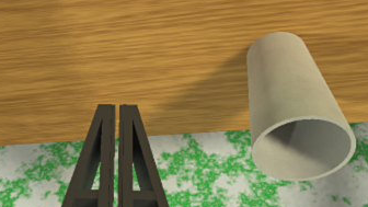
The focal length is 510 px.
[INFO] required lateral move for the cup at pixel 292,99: right
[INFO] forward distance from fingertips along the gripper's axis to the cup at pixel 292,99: 6.1 inches
